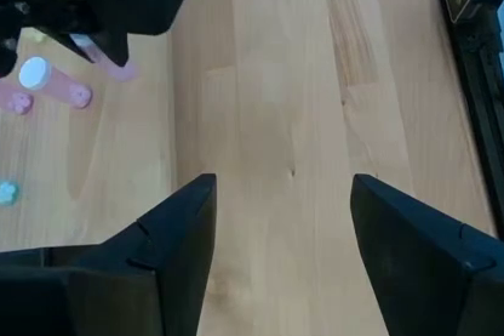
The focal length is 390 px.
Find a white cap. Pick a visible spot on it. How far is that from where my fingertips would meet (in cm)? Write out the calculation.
Where the fingertips would meet: pixel (283, 198), depth ≈ 11.0 cm
White cap: pixel (38, 69), depth ≈ 31.5 cm
Forward = object depth - fingertip depth = 31.5 - 11.0 = 20.5 cm
Right of the fingertips ≈ -17.9 cm
Down from the fingertips ≈ -6.7 cm
Total distance = √(forward² + right² + down²) = √(20.5² + (-17.9)² + (-6.7)²) = 28.0 cm
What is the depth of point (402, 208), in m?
0.083
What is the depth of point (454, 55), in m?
0.337
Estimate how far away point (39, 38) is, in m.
0.401
